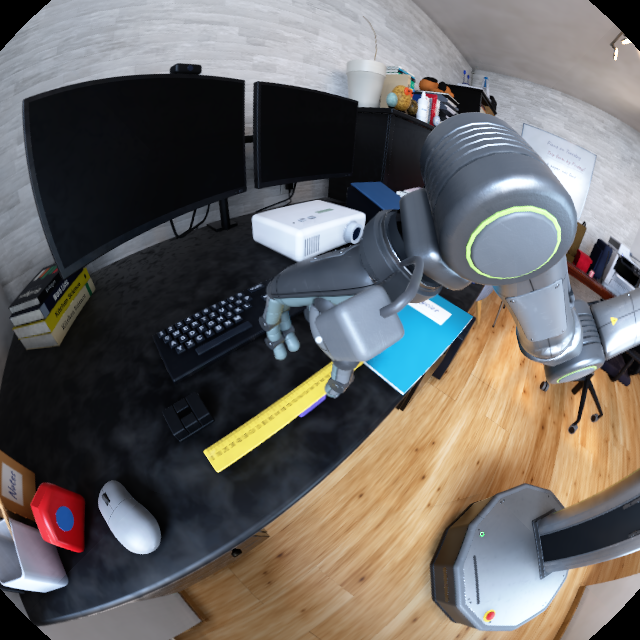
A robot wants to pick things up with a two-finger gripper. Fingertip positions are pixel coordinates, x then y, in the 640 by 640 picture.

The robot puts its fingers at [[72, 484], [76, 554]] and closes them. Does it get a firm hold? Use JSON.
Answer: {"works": false, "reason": "misses"}

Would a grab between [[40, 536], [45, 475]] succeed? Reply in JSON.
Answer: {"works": false, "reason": "slips"}

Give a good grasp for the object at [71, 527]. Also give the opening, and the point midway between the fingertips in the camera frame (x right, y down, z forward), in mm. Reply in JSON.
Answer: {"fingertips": [[53, 547], [57, 482]], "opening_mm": 90, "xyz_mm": [-318, 232, 106]}

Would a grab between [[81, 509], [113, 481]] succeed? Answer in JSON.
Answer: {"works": false, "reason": "finger_hits_object"}

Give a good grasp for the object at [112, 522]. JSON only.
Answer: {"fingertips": [[112, 535], [146, 493]]}

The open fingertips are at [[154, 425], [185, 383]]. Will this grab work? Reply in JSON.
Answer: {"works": false, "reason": "slips"}

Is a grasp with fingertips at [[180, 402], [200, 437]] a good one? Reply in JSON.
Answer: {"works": true}

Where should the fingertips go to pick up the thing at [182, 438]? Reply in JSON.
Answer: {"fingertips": [[174, 443], [210, 400]]}

